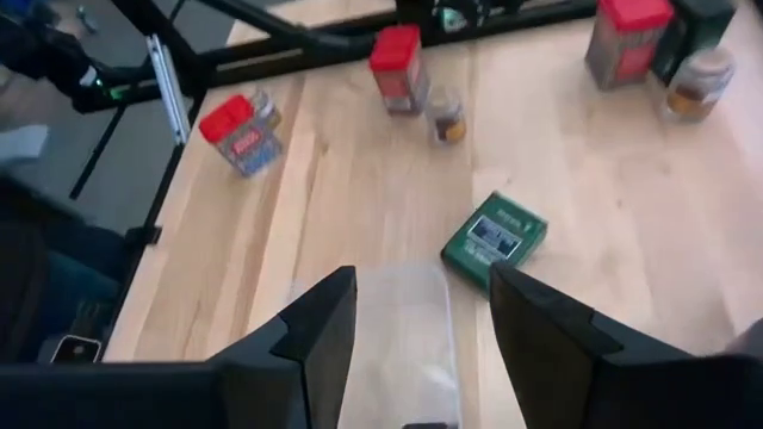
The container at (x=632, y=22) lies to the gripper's right.
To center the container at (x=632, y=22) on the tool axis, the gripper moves 21.5 cm right and 9.9 cm up.
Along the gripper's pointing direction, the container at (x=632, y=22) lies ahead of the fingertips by 29.1 cm.
